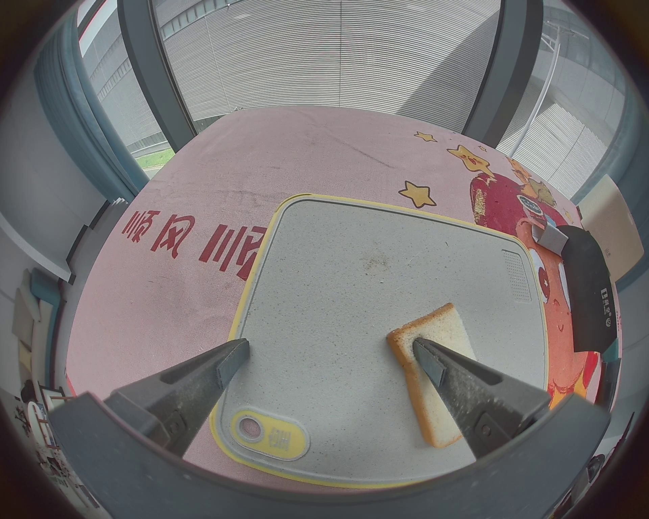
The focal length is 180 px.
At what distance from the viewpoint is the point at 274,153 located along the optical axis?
189 millimetres

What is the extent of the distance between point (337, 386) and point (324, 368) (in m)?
0.012

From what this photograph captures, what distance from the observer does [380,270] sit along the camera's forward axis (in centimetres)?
11.3

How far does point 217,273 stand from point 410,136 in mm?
304

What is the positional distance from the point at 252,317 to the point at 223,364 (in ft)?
0.110

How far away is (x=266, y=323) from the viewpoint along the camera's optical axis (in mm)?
98

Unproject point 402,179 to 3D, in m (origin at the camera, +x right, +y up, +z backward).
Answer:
(0.079, 0.083, -0.163)

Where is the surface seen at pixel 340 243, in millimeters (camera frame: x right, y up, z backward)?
(11, 11, -123)

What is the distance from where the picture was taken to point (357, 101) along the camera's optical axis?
1.620 ft

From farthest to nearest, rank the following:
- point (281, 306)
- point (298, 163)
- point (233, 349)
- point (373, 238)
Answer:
point (298, 163) → point (373, 238) → point (281, 306) → point (233, 349)

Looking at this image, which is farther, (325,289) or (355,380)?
(325,289)

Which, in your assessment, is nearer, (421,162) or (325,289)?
(325,289)

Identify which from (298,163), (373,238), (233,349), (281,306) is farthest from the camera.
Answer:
(298,163)

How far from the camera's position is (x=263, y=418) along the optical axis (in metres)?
0.072

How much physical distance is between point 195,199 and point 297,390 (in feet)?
0.656

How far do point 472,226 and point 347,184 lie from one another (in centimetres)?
12.3

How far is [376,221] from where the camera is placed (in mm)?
132

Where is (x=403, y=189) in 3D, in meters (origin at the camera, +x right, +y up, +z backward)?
(0.077, 0.069, -0.155)

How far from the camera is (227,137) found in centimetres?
22.7

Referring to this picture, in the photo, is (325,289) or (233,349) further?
(325,289)

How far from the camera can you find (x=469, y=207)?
14.7cm

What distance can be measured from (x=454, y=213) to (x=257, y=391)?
0.679 ft

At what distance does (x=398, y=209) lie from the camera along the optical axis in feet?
0.454
